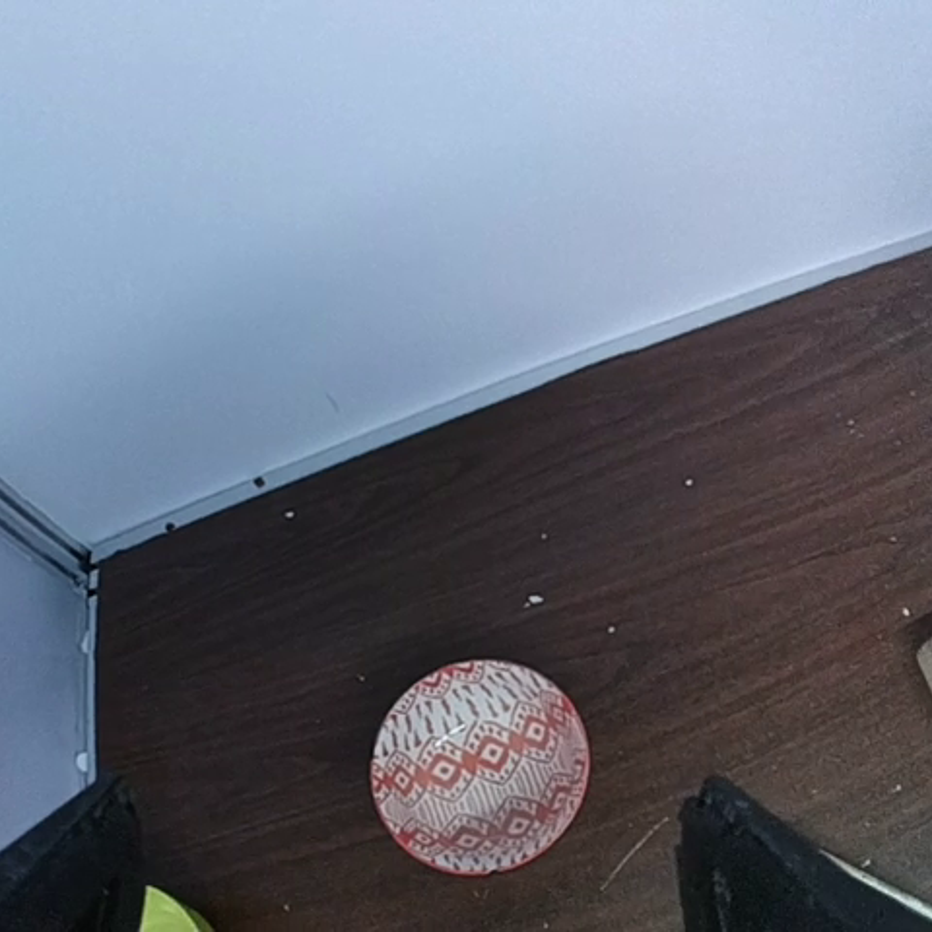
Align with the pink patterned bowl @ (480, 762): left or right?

right

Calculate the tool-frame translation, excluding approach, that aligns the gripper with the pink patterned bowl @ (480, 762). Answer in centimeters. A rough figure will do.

right 4 and down 21

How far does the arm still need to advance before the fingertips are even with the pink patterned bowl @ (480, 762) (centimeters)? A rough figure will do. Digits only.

20

